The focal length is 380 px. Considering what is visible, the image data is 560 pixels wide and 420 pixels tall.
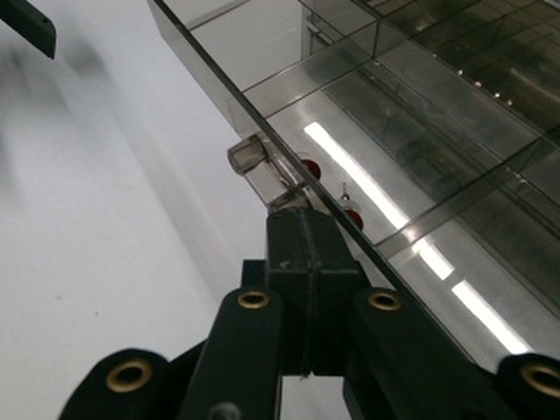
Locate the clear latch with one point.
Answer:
(259, 163)

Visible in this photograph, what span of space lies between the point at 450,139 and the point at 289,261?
0.129 metres

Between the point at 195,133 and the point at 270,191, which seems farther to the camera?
the point at 195,133

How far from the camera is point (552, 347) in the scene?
16.2 cm

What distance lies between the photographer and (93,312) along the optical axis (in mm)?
176

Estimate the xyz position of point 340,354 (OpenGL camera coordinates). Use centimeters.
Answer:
(1.2, -3.0, -7.8)

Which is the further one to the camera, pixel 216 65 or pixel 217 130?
pixel 217 130

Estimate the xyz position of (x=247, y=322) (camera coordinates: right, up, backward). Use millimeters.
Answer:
(-5, -18, -62)

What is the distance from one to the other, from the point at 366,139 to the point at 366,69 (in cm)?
4.1

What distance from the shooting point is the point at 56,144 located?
9.31 inches

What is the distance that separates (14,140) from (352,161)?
0.218 m

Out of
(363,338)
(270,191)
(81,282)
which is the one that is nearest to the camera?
(363,338)

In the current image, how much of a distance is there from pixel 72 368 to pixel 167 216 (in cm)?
8.4

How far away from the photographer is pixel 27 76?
27.6cm

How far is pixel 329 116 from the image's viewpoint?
0.778 ft

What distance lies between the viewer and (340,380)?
0.157 metres

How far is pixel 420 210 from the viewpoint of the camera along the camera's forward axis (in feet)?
0.651

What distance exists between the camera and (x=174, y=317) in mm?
173
